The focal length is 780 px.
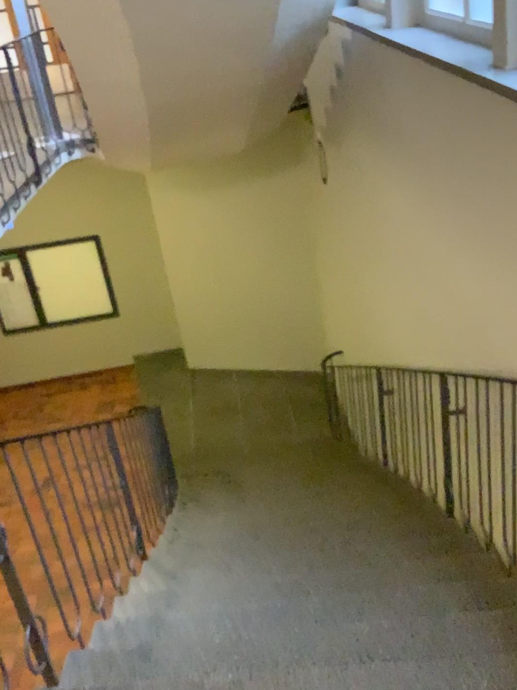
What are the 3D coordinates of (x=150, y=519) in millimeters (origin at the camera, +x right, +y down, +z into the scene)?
(-583, 940, 4224)

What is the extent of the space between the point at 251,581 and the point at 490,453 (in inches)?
45.5

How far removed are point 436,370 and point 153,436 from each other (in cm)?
183

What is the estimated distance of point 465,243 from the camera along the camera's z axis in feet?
11.0

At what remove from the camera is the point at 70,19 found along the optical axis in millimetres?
3844

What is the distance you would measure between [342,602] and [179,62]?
2.95 meters

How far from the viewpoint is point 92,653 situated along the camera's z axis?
103 inches

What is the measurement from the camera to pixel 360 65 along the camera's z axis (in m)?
4.39

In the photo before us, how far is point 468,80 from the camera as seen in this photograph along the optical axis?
9.68 ft

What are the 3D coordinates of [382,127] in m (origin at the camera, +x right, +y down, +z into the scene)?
(0.67, -1.18, 4.19)

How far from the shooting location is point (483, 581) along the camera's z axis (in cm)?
305

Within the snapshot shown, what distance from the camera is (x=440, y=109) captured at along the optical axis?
335 cm

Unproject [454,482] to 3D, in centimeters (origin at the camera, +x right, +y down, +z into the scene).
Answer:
(100, 70, 392)

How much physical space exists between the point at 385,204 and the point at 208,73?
127 centimetres

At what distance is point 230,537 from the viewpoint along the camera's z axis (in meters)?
4.22

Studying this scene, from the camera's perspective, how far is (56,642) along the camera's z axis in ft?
8.39
